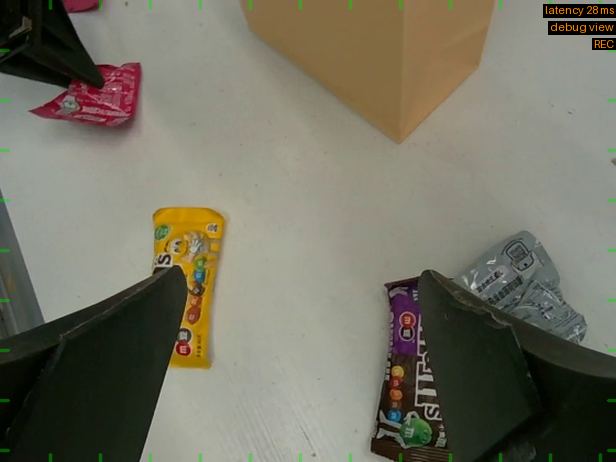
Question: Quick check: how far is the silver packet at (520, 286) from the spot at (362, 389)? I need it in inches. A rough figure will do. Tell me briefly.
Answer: I'd say 5 inches.

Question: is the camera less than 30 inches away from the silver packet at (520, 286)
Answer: Yes

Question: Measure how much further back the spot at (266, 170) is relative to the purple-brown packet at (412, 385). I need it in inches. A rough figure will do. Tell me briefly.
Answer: Approximately 4 inches.

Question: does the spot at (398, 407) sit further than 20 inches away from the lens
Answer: No

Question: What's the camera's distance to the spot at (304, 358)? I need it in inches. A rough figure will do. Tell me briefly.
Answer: That's 13 inches.

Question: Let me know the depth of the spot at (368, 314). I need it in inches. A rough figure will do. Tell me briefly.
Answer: 13 inches from the camera.

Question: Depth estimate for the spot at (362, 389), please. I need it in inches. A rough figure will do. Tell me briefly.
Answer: Roughly 13 inches.

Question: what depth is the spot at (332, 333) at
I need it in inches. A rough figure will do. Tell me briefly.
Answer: Looks like 13 inches.

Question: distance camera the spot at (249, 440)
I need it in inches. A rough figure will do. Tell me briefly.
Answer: Approximately 13 inches.

